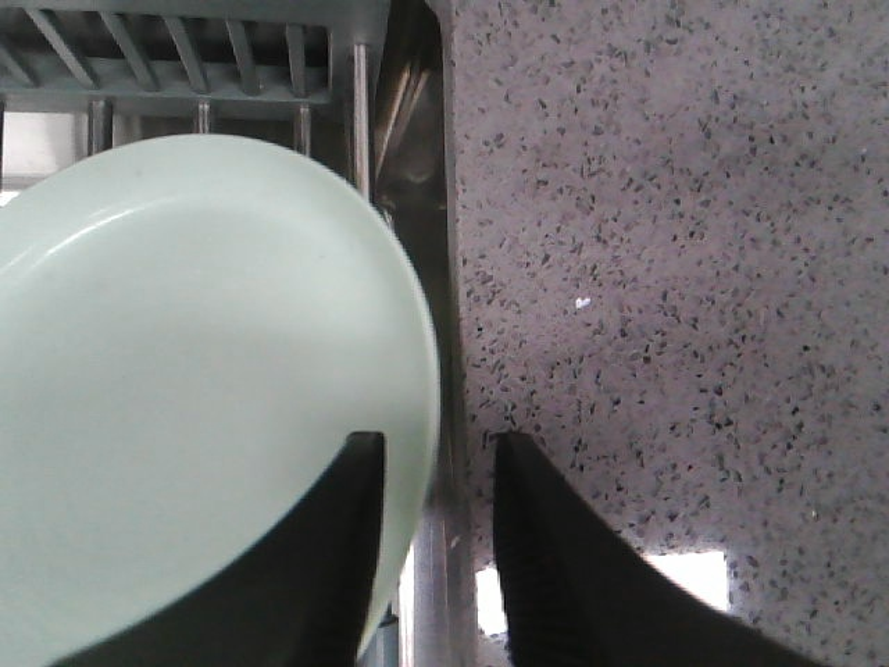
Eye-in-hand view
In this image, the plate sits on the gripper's left.
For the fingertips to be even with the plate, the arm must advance 0.092 m.
